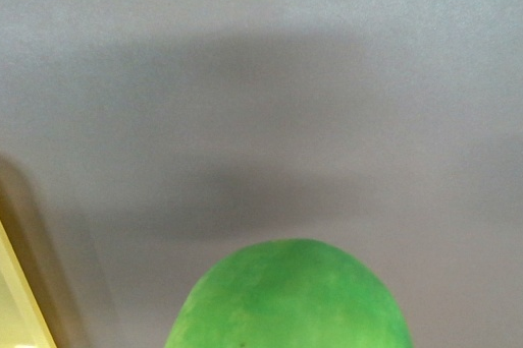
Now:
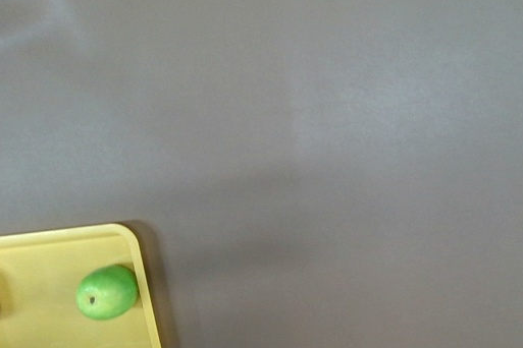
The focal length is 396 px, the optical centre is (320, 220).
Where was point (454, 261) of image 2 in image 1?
out of view
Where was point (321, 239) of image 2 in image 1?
[315, 216]
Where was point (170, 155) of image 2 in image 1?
[25, 29]
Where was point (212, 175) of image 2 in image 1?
[114, 80]
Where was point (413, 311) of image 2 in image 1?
[451, 336]
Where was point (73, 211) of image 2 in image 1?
out of view
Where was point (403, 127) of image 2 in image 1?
[507, 12]
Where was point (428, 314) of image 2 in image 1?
[475, 342]
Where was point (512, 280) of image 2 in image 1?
out of view
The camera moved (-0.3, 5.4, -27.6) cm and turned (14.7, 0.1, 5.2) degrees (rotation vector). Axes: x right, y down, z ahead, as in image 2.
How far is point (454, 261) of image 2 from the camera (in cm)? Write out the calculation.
Same point in image 1: out of view, so can't triangulate
Depth by eye ≈ 61.1 cm
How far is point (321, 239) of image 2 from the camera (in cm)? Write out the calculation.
Same point in image 1: (315, 216)
Lens distortion: small
With the camera's turn undone = (315, 216) rotated by (-14.7, -0.1, -5.2) degrees = (319, 320)
Shift in y = 320 − 239 = 81 px
Pixels from centre = 320 − 220 = 100 px
Depth = (focal length × move down − pixels from centre × move ahead) / shift = (396 × 5.4 − 100 × (-27.6)) / 81 = (2138.4 − (-2760)) / 81 = 4898.4 / 81 = 60.5 cm
